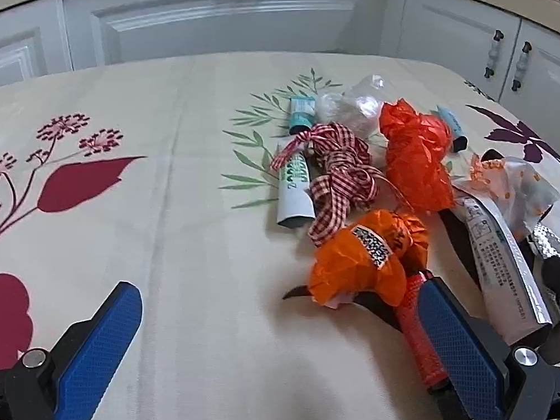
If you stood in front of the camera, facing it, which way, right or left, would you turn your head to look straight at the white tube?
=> left
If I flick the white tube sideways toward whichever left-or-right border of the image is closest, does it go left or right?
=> right
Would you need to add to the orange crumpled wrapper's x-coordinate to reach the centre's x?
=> no
